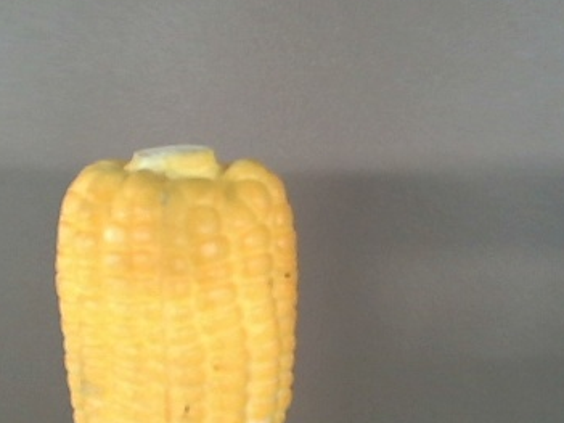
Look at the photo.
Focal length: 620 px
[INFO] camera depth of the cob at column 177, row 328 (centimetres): 11
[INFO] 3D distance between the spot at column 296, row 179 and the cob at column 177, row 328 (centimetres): 13
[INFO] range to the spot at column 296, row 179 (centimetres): 23
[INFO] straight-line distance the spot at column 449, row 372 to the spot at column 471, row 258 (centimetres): 5
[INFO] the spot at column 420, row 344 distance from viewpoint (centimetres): 25
